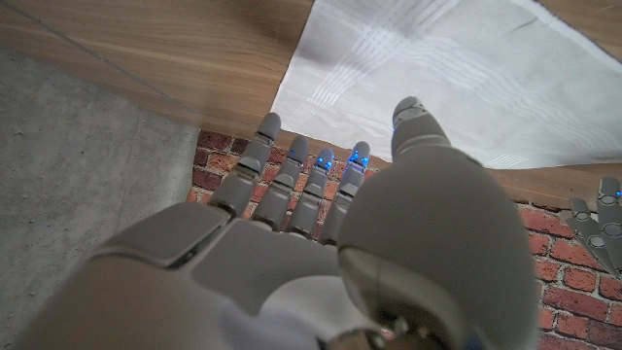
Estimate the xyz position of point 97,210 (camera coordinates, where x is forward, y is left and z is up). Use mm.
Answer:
(585, 587, -70)

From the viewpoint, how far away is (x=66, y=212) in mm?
516

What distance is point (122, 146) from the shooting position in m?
0.613

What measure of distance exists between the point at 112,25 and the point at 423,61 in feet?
1.019

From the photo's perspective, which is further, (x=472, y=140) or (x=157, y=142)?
(x=157, y=142)

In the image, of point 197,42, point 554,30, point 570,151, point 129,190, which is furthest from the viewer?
point 129,190

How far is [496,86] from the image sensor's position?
0.178m

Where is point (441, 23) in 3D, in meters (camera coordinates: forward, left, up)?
(0.133, -0.079, 0.090)

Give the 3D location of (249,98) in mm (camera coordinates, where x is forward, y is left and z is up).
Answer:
(351, 106, 125)

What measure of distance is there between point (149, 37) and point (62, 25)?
0.124m

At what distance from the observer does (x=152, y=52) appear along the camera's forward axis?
0.268m

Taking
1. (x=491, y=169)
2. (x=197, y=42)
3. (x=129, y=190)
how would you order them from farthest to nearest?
1. (x=129, y=190)
2. (x=491, y=169)
3. (x=197, y=42)

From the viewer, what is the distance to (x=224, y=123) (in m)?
0.601

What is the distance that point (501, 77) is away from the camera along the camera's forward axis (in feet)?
0.548

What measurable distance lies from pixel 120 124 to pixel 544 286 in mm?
1340

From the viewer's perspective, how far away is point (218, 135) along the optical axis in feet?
2.578

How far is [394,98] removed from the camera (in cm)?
23.9

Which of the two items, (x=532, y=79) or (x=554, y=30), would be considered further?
(x=532, y=79)

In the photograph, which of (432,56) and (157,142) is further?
(157,142)

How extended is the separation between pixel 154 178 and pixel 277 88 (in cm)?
68.3

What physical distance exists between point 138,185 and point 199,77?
1.855 ft

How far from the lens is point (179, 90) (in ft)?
1.309

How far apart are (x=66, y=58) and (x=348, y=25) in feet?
1.672
